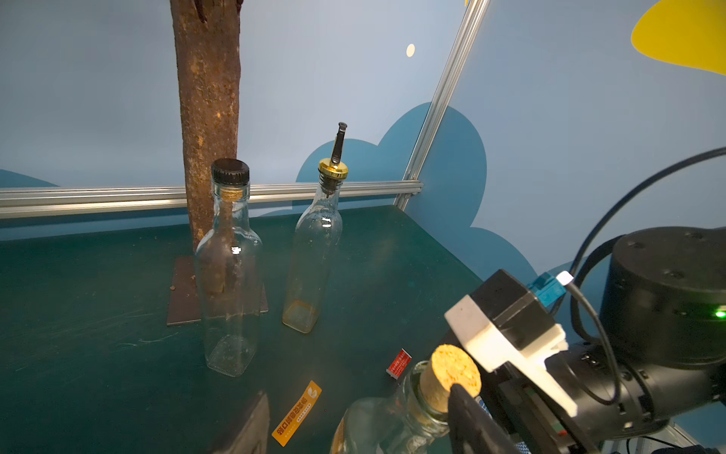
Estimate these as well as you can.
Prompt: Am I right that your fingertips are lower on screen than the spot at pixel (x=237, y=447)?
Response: no

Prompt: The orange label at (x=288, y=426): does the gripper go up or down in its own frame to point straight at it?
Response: down

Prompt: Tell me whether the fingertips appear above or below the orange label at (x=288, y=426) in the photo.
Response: above

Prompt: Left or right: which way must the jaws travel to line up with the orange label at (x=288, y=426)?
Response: left

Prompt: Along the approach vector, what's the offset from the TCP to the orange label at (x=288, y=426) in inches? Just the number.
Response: 5.0

